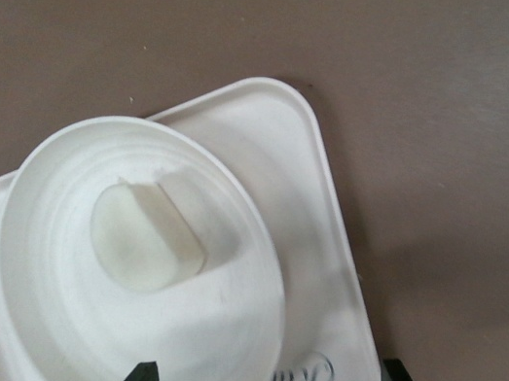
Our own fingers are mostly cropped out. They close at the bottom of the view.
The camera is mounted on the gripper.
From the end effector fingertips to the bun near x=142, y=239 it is 4 inches.
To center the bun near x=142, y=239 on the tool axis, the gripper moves 3 inches to the left and 2 inches up.
